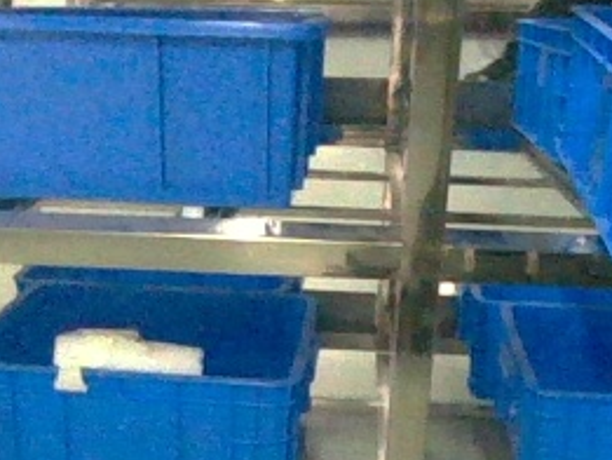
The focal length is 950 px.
Which of the point at (48, 127) or the point at (252, 308) is the shorter distance from the camera?
point at (48, 127)

Camera distance of the point at (123, 41) in inches? Roughly is fine. Leave out the unit.
35

Could you check if the point at (80, 45) is closer to the camera than 78 inches?
yep

Distance, the point at (80, 45) to the point at (254, 414) in inches? Roughly is fine. Leave out the unit.
18

